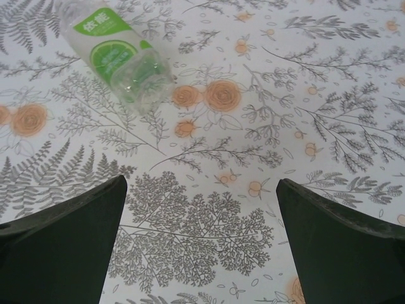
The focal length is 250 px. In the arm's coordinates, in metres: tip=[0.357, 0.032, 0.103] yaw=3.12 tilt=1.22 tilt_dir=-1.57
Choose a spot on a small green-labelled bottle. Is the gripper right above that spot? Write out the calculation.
Small green-labelled bottle: pixel (120, 57)
Where the gripper would land: (207, 205)
Error right in the picture ≈ -0.077 m
Error up in the picture ≈ 0.123 m
Picture right, in the arm's axes = (cos(yaw), sin(yaw)) = (cos(3.12), sin(3.12)) = (-1.000, 0.022)
Picture up, in the arm's axes = (-sin(yaw), cos(yaw)) = (-0.022, -1.000)
Move = error right · picture right + error up · picture up = -0.077 · (-1.000, 0.022) + 0.123 · (-0.022, -1.000) = (0.074, -0.125) m
Goal = tip + move = (0.357, 0.032) + (0.074, -0.125) = (0.431, -0.093) m
Distance to move = √(0.074² + (-0.125)²) = 0.145 m
Lined up (within 0.02 m)? 0.145 ≥ 0.02, so no
